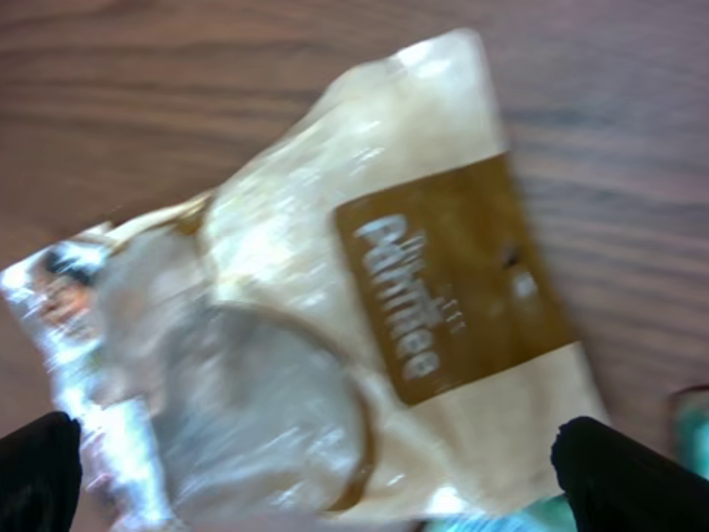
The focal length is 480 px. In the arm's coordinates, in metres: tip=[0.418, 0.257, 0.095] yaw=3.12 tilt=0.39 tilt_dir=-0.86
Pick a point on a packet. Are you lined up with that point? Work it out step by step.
Packet: pixel (305, 339)
Spot straight below the gripper: (385, 346)
Error right in the image ≈ -0.026 m
Error up in the image ≈ 0.000 m
Image right, in the arm's axes = (cos(yaw), sin(yaw)) = (cos(3.12), sin(3.12)) = (-1.000, 0.022)
Image up, in the arm's axes = (-sin(yaw), cos(yaw)) = (-0.022, -1.000)
Move = error right × image right + error up × image up = -0.026 × (-1.000, 0.022) + 0.000 × (-0.022, -1.000) = (0.026, -0.001) m
Target = tip + move = (0.418, 0.257) + (0.026, -0.001) = (0.444, 0.256) m
Distance to move = √(0.026² + (-0.001)²) = 0.026 m
Lined up (within 0.02 m)? 0.026 ≥ 0.02, so no
